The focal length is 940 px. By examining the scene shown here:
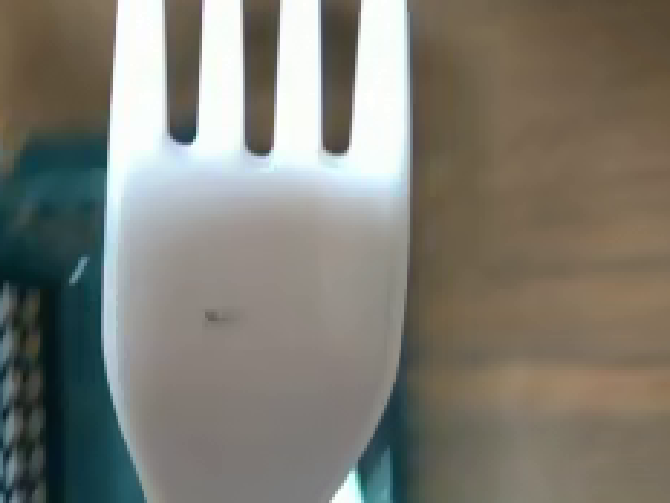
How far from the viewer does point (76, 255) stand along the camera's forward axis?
11.87 inches

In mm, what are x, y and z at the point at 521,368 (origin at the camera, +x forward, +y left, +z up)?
(303, -57, -38)

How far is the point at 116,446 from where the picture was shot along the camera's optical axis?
0.994 ft

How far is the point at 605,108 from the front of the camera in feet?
1.01

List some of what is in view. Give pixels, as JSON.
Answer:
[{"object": "white plastic fork", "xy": [255, 261]}]

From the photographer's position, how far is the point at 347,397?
87mm

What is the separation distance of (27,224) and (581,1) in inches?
7.28

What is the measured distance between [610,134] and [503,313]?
0.06 metres

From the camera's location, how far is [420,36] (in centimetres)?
31.6

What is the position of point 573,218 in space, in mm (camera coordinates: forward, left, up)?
(306, -73, 9)

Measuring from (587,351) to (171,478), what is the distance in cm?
23.5

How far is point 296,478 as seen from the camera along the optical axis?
0.284ft

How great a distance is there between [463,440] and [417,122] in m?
0.10

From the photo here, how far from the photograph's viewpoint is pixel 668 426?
11.73 inches

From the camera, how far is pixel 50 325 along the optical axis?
0.997ft
